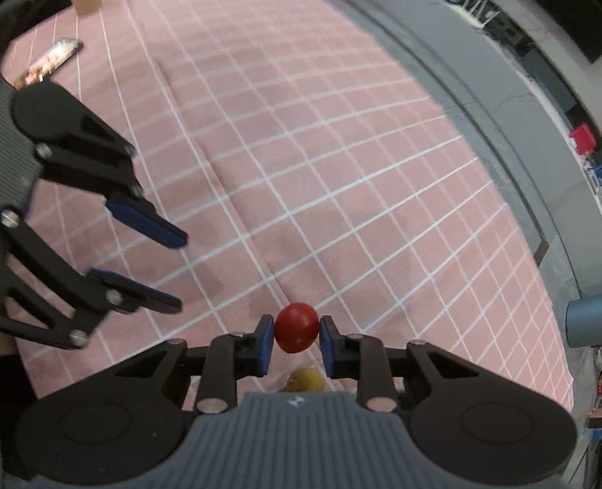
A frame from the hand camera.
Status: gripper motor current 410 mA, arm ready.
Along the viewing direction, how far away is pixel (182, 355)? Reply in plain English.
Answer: Depth: 85 mm.
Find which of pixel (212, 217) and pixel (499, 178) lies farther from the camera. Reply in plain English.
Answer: The more distant is pixel (499, 178).
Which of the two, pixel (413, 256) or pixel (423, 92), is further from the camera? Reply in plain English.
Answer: Pixel (423, 92) is farther.
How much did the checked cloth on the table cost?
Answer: I can't tell the cloth's price from a photo.
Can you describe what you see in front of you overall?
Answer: My black gripper fingers are around a small, shiny red tomato, with a round yellowish item just below it. A pink cloth with a white grid pattern covers the table, and another black gripper reaches in from the left. Beyond the table there's a grey floor with some items along the right side.
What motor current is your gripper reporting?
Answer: 410 mA
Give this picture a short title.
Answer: Gripper Holding a Small Red Fruit
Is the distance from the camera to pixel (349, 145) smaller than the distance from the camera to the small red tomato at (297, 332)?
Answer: No
